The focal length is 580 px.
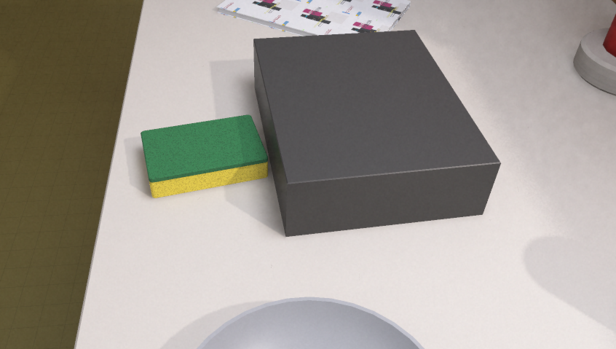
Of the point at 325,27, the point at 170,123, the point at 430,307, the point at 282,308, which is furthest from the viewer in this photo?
the point at 325,27

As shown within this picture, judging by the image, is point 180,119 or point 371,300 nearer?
point 371,300

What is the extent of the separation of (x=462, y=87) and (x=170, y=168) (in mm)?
367

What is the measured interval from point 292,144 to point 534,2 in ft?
1.853

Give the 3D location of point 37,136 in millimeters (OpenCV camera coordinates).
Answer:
(-728, -102, 1552)

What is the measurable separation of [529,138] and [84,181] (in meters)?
1.135

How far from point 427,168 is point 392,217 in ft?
0.193

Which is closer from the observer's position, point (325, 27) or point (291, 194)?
point (291, 194)

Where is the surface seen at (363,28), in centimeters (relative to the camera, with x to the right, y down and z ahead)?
(7.4, -19.4, 76.8)

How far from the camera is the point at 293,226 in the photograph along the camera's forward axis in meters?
0.497

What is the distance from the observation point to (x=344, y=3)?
2.693 ft

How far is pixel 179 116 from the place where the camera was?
62.6cm

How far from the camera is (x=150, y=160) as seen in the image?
1.743 feet

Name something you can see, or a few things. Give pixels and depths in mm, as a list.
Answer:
- box (367,133): 512 mm
- book (319,14): 792 mm
- sponge (203,155): 540 mm

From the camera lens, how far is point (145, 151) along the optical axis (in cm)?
54.1

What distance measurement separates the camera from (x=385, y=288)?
46.9cm

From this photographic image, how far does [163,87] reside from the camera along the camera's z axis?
665 millimetres

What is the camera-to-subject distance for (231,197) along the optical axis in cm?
53.8
